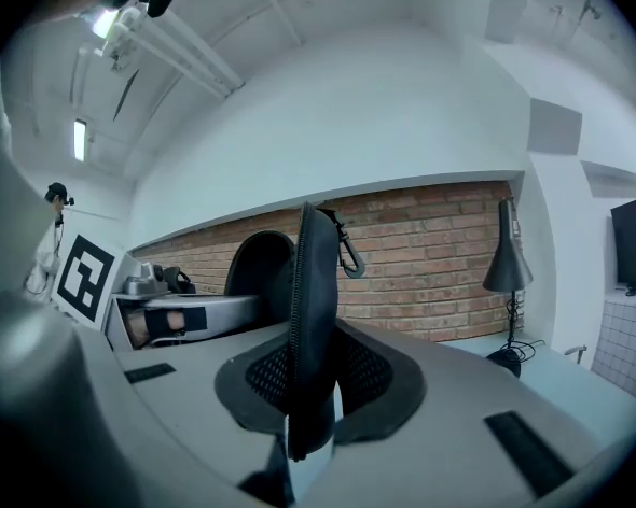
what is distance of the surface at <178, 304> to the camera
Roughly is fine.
Roughly 0.10 meters.
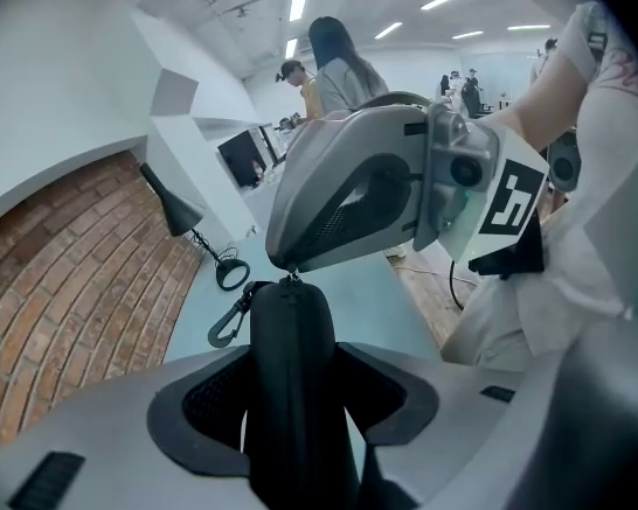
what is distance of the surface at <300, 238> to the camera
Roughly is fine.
Roughly 0.09 meters.
